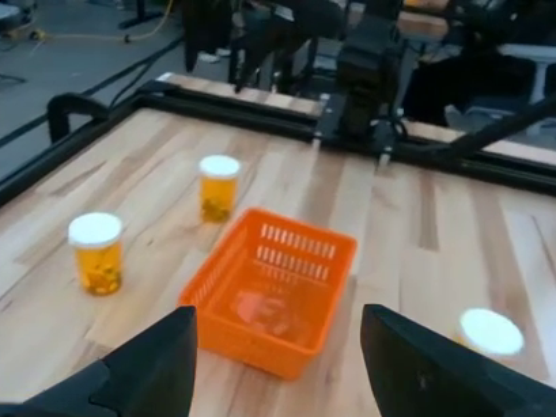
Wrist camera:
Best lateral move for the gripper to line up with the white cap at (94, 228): left.
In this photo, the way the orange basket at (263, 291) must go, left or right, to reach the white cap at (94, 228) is left.
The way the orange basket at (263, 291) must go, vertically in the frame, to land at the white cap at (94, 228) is up.
